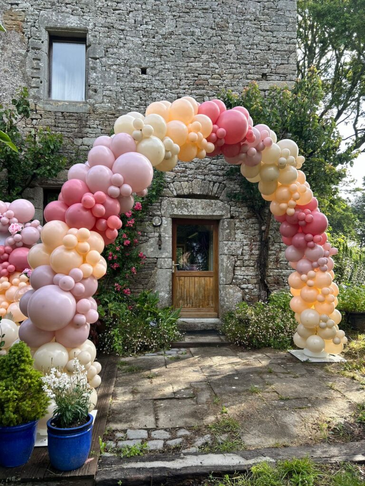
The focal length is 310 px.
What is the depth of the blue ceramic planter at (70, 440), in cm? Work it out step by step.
Endpoints: (54, 418), (54, 469)
Physical size ≈ 32.8 cm
Size in the image = 469 - 418 = 51 px
Depth = focal length × physical size / size in the image = 310 × 32.8 / 51 = 199.4 cm
